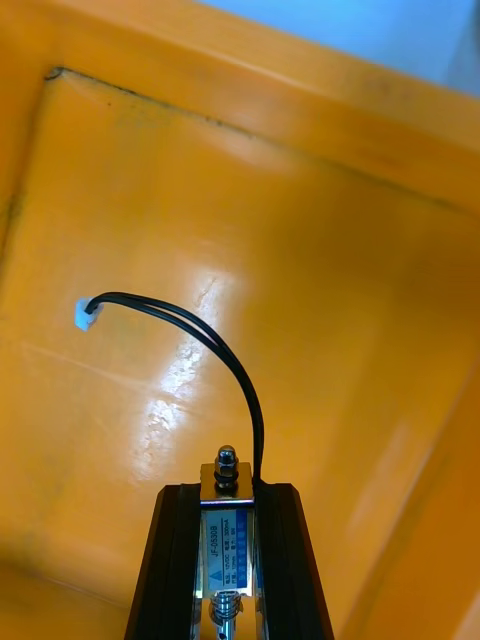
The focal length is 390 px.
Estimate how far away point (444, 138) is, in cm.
13.8
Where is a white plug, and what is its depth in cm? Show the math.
Position in the image: (84, 321)
Endpoints: (75, 307), (95, 319)
Span in the image = √((95 - 75)² + (319 - 307)²) = 23 px
True span ≈ 1.4 cm
Depth = focal length · true span / span in the image = 390 · 1.4 / 23 = 23.7 cm
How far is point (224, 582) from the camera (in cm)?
9.5
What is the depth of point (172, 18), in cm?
13.8
